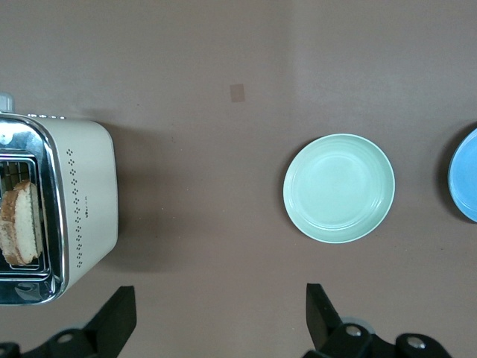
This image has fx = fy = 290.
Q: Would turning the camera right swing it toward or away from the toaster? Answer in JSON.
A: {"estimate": "away from"}
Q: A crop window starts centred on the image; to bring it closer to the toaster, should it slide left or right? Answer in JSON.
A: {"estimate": "left"}
